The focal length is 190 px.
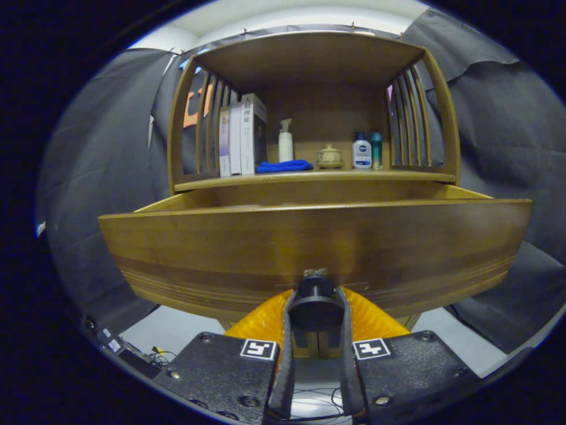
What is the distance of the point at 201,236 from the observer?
149 mm

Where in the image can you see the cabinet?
(315,189)

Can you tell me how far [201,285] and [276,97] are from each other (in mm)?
697

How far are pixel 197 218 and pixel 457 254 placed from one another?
0.237 metres

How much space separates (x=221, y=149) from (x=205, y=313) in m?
0.489

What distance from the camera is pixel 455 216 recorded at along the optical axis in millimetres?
106

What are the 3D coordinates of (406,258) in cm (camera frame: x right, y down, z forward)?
(9.9, 4.4, 12.7)

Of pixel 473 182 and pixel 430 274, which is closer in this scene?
pixel 430 274

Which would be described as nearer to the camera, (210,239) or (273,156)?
(210,239)

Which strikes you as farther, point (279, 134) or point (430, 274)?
point (279, 134)

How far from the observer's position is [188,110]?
0.876 m

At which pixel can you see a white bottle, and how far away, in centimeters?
[361,151], 54.9 centimeters

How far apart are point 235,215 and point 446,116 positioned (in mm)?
389

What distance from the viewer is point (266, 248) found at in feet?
0.465

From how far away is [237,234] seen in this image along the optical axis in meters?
0.141

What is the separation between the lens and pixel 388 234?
0.403 ft

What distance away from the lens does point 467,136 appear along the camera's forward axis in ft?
1.475

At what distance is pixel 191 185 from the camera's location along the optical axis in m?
0.352

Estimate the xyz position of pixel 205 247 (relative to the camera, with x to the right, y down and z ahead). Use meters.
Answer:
(-0.068, 0.034, 0.152)
